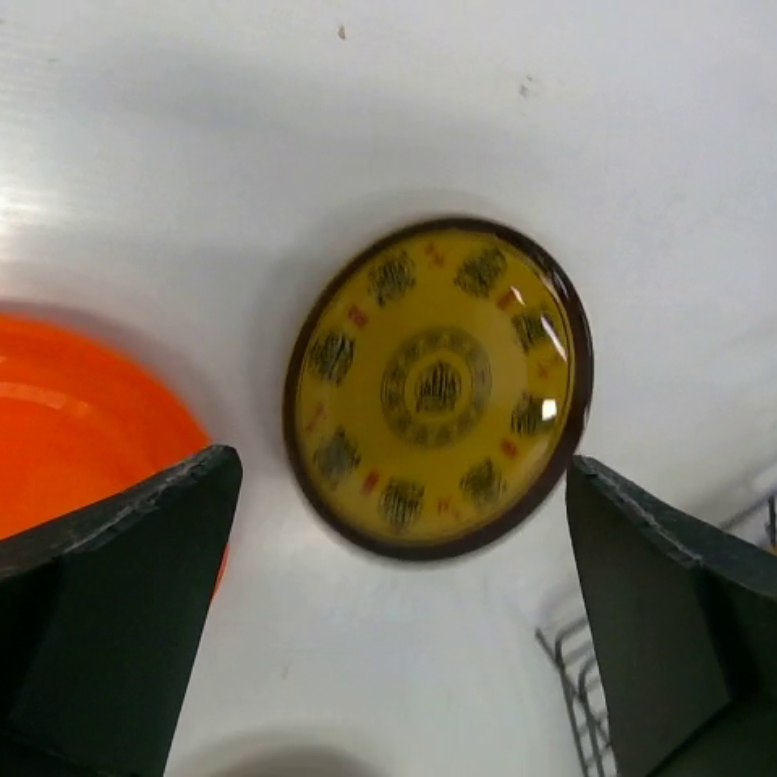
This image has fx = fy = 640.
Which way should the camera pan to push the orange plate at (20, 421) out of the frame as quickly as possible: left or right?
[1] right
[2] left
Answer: 1
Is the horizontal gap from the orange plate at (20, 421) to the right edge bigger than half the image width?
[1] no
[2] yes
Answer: 2
